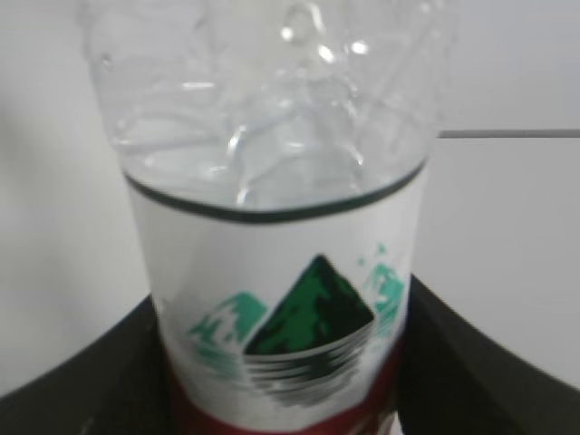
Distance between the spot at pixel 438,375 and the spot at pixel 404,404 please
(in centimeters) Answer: About 2.5 centimeters.
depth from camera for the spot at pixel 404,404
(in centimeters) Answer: About 9.8 centimeters.
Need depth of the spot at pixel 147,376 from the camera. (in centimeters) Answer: About 7.9 centimeters.
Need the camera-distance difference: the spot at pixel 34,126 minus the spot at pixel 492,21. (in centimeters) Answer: About -8.0 centimeters.
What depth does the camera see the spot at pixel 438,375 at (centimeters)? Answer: About 7.8 centimeters.
